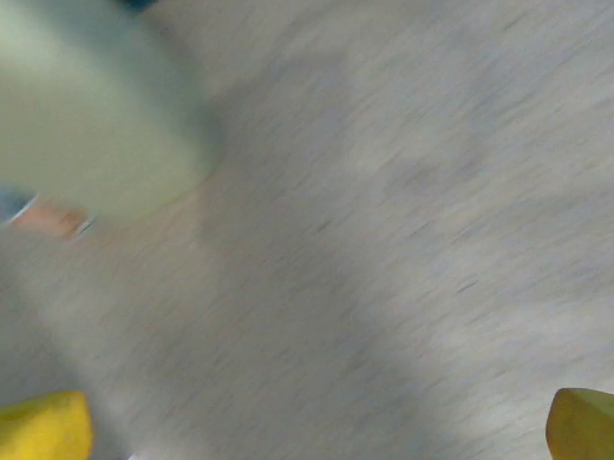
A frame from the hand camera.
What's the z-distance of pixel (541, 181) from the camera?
The camera is 10.5 inches from pixel (541, 181).
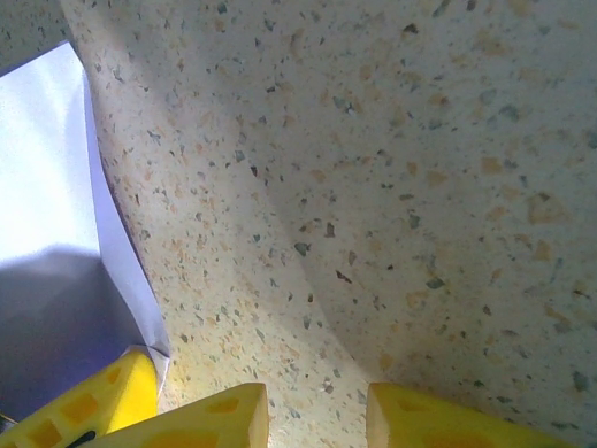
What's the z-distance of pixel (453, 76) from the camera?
The camera is 2.7 inches from pixel (453, 76).
